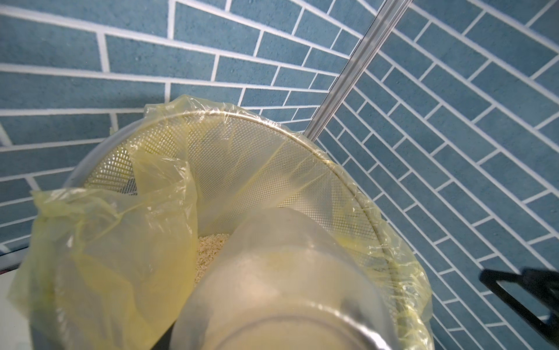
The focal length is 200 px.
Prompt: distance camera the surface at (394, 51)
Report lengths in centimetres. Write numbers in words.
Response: forty-three centimetres

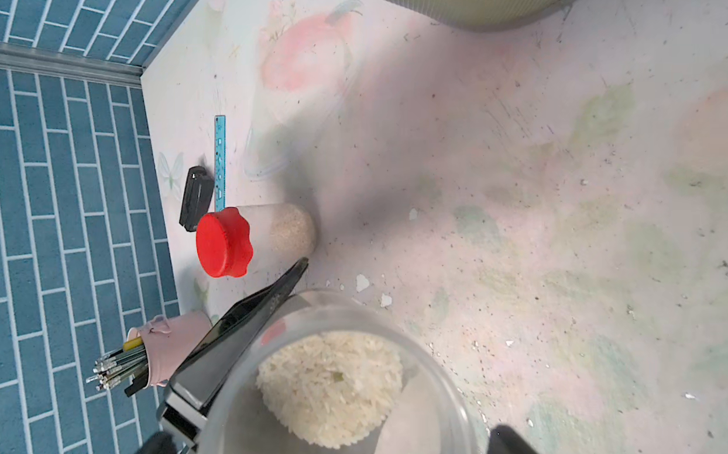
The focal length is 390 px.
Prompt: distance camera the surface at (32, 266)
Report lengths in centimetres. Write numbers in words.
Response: sixty-three centimetres

